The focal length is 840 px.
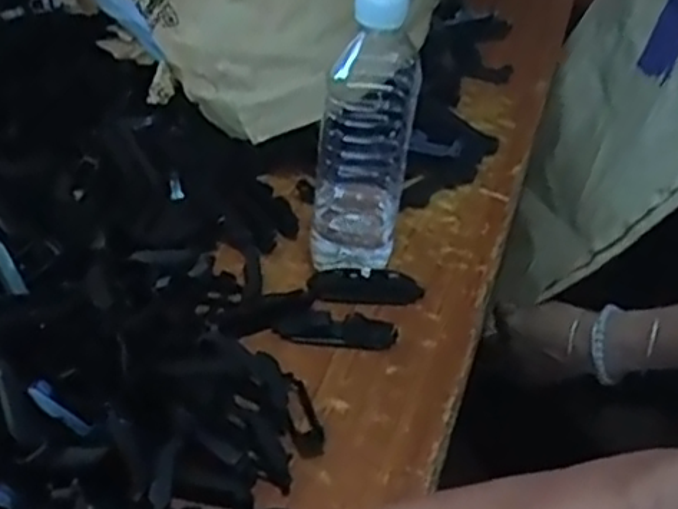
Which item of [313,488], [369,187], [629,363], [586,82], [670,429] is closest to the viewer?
[313,488]

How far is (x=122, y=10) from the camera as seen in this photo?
2.127 ft

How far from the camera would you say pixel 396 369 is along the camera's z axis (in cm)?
56.3

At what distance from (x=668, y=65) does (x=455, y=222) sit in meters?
0.286

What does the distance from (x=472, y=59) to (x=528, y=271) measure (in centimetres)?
23.7

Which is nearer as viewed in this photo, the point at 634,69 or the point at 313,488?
the point at 313,488

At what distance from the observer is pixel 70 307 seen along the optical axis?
18.23 inches

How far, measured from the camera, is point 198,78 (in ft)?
2.179

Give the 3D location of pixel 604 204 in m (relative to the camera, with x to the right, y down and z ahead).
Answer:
(0.241, -0.046, 0.765)

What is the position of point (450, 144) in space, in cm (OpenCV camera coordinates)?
(9.5, -9.4, 70.9)

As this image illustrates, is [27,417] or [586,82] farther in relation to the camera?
[586,82]

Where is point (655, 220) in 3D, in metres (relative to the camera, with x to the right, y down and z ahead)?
(0.255, -0.028, 0.678)

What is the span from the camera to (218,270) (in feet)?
2.005

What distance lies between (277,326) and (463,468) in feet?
1.374

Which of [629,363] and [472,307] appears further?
[629,363]

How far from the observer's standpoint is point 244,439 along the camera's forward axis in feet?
1.625

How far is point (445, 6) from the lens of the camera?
915 mm

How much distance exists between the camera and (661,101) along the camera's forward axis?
73.0 centimetres

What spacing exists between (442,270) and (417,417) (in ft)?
0.469

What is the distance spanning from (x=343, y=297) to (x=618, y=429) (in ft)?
1.241

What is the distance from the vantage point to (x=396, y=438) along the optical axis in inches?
20.54

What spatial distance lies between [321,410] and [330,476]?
48mm

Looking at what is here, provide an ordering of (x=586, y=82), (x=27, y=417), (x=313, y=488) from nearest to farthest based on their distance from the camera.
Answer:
(x=27, y=417) → (x=313, y=488) → (x=586, y=82)
